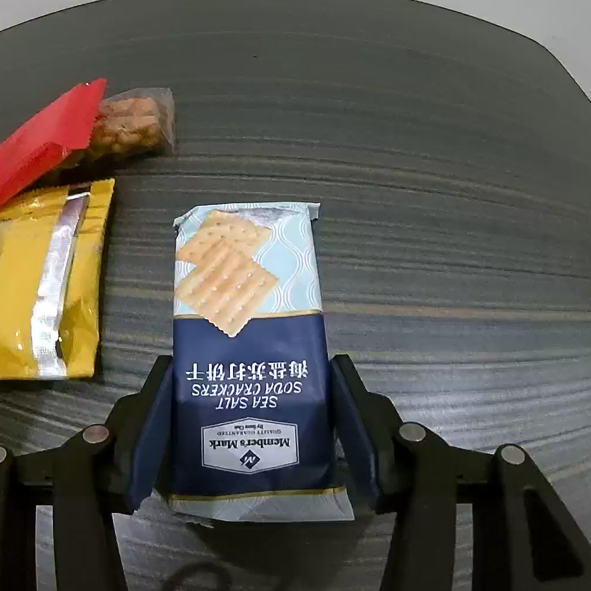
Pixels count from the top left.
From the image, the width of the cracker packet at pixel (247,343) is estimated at 5.1 cm.
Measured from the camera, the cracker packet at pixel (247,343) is 11.7 cm away.
